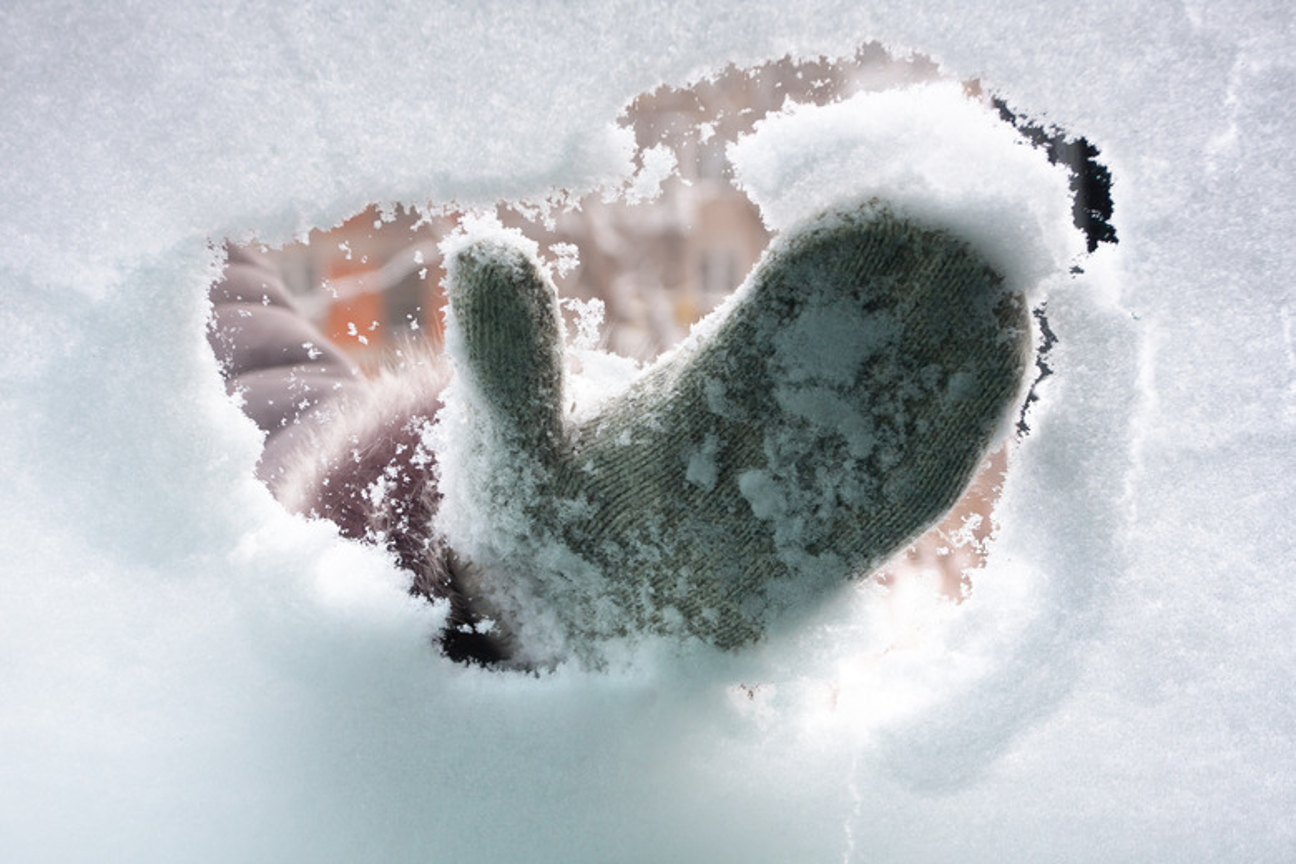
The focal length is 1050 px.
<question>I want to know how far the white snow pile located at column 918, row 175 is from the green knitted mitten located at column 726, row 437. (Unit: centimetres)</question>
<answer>Around 9.4 cm</answer>
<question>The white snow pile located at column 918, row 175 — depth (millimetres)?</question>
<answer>Around 285 mm</answer>
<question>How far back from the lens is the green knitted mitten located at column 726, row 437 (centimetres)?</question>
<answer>Around 32.0 cm</answer>
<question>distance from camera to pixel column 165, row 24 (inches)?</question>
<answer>Around 11.8 in</answer>
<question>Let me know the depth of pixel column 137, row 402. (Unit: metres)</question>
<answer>Around 0.336 m</answer>
